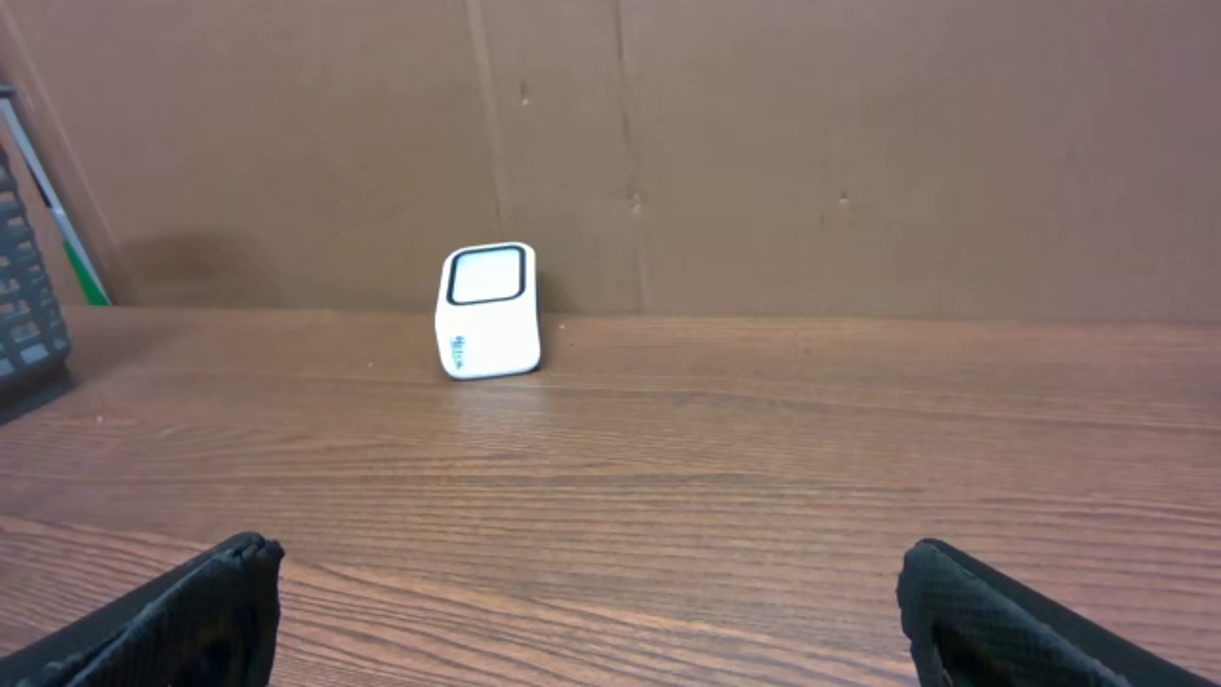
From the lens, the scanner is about 54.1 cm away.
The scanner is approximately 9.3 cm in width.
